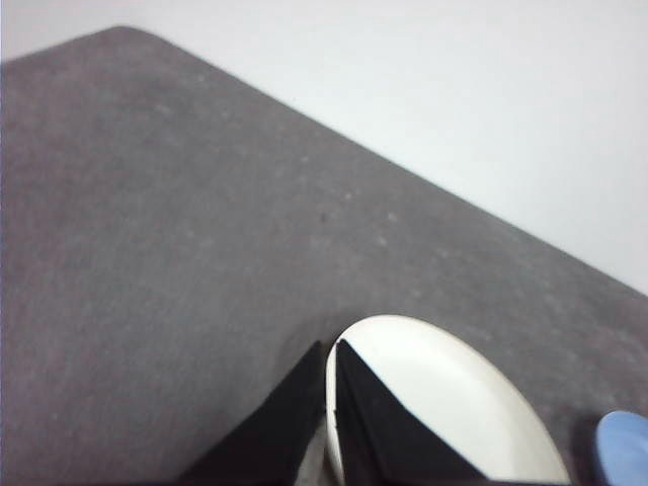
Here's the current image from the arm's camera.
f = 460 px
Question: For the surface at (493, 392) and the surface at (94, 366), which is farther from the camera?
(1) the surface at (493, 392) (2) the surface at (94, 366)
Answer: 1

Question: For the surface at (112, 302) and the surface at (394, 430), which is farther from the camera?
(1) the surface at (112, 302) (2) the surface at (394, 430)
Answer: 1

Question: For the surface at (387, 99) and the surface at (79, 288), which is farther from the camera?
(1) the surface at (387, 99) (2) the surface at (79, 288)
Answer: 1

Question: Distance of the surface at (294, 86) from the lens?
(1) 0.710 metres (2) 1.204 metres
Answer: 1

